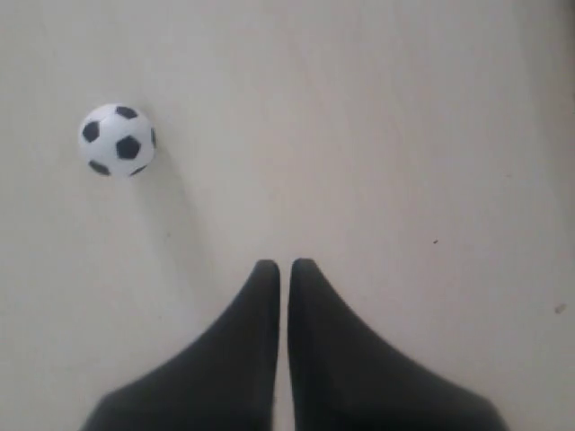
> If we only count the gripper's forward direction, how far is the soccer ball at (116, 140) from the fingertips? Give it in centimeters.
9.5cm
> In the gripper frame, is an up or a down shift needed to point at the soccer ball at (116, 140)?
up
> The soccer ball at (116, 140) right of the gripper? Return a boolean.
false
